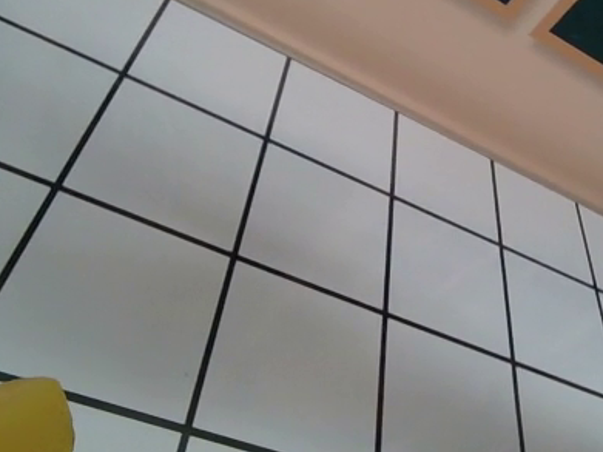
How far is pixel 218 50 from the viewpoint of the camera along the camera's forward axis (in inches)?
17.61

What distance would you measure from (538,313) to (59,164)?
0.335 metres

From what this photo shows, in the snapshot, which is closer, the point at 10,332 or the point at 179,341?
the point at 10,332

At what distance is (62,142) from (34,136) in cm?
1.4

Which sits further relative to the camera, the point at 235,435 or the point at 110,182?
the point at 110,182

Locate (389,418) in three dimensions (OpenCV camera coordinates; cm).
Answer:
(4.9, 10.5, 33.8)

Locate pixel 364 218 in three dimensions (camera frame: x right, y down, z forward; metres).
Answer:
(0.044, -0.005, 0.416)

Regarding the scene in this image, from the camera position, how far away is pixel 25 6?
389 mm

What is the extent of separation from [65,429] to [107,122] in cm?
29.5

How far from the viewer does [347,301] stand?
37.0 cm

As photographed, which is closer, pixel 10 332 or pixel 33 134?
pixel 10 332

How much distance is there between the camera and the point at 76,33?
0.396 metres

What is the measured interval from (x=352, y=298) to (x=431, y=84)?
0.771 feet

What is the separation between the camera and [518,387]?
39.1 centimetres

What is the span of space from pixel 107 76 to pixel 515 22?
30.8 cm

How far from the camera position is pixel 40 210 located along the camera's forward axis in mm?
318

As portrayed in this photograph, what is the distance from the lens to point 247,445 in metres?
0.297

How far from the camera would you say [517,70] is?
0.494m

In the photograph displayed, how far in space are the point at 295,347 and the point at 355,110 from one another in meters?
0.218

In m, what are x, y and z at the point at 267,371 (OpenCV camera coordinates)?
(-0.017, 0.074, 0.322)

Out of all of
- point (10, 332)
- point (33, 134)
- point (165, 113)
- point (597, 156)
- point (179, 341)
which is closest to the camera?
point (10, 332)

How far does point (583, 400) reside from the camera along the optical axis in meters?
0.411

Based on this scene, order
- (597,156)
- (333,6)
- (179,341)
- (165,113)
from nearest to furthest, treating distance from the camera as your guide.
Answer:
(179,341), (165,113), (333,6), (597,156)
